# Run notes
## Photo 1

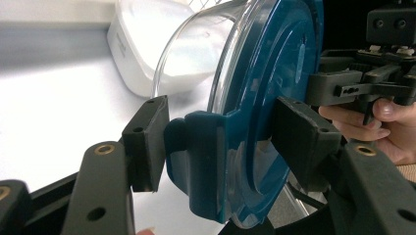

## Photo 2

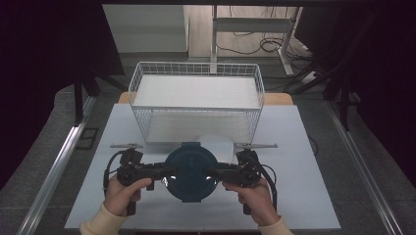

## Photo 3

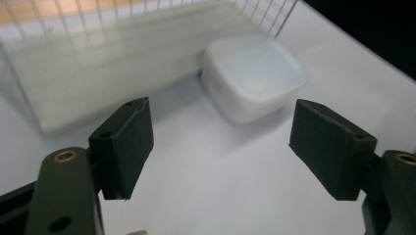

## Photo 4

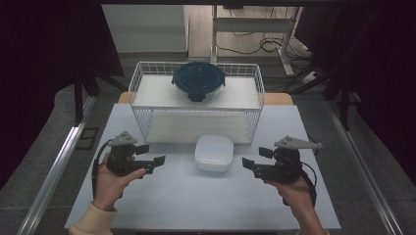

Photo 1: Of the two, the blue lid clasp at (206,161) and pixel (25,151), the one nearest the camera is the blue lid clasp at (206,161).
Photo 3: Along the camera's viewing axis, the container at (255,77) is 26 cm out.
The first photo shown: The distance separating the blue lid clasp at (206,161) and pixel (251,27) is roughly 6 cm.
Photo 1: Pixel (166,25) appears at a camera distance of 25 cm.
